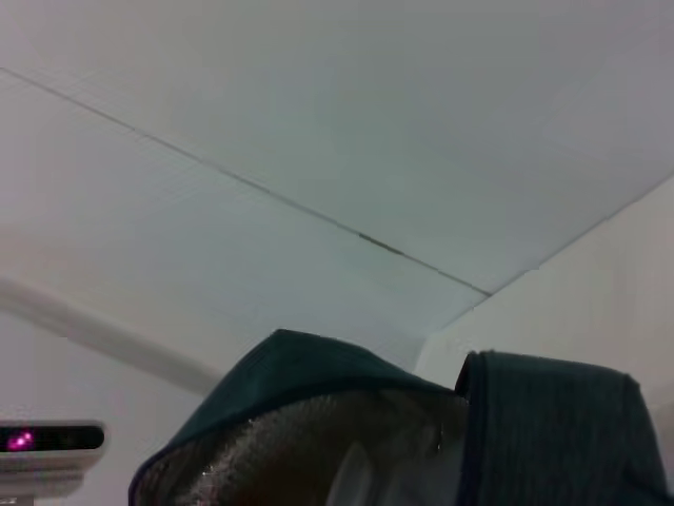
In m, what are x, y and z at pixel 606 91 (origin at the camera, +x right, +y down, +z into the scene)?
(0.156, -0.098, 0.385)

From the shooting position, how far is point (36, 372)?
1246mm

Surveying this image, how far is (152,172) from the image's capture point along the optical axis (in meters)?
0.643

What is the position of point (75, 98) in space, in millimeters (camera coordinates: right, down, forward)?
(-232, -135, 555)

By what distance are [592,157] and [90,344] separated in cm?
108.9

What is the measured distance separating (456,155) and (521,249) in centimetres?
12.1

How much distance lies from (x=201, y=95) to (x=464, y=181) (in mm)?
216

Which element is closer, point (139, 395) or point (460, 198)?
point (460, 198)

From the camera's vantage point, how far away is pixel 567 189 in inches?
18.34

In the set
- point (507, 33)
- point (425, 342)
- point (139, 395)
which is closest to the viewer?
point (507, 33)

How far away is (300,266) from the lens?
0.713 m

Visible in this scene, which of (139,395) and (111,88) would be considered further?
(139,395)

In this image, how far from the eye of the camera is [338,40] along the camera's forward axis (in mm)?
411

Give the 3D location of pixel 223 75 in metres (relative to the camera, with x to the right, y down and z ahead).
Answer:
(-0.088, -0.132, 0.470)

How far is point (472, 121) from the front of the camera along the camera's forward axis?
0.437 meters

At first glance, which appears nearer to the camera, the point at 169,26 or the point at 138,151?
the point at 169,26

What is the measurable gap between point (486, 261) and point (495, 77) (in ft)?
0.692

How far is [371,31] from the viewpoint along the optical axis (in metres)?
0.396

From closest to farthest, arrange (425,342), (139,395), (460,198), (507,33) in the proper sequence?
(507,33)
(460,198)
(425,342)
(139,395)

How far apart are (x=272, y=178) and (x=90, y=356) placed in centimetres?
85.8

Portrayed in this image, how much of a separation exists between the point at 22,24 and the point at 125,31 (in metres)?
0.093

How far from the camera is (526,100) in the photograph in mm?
408

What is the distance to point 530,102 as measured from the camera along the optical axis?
408 millimetres
